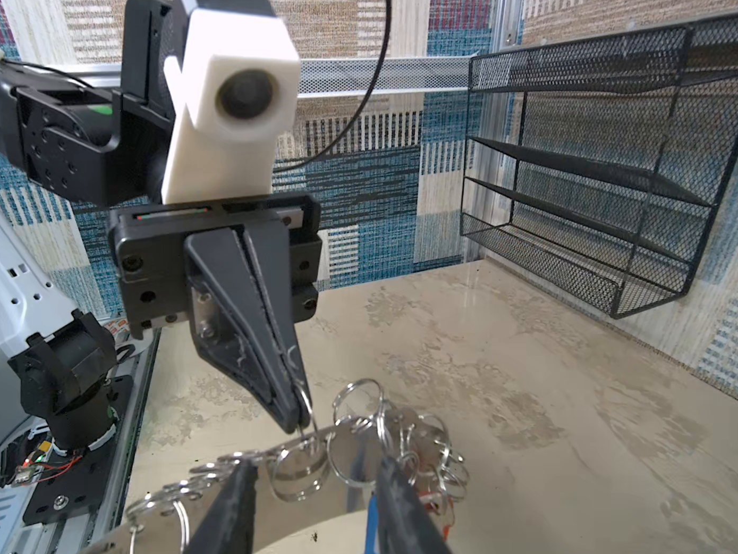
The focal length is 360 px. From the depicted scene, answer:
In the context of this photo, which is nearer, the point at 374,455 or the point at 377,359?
the point at 374,455

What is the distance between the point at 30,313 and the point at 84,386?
3.49 inches

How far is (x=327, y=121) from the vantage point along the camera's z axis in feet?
2.231

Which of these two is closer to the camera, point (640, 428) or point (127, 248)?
point (127, 248)

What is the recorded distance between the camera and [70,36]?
18.85 inches

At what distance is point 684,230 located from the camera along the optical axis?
545 millimetres

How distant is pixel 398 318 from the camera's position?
647 mm

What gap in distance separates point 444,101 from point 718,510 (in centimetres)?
67.6

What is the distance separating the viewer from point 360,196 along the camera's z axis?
0.764m

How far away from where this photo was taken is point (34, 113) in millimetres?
200

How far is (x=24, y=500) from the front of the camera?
12.84 inches

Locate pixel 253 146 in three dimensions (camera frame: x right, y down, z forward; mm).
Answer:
(-50, -53, 150)

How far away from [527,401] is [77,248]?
0.754 metres

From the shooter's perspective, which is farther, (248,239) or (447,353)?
(447,353)

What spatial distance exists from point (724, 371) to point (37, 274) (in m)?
0.827

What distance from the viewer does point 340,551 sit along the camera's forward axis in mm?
316

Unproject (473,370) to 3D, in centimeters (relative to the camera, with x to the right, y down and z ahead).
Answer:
(14.3, 12.3, 53.5)
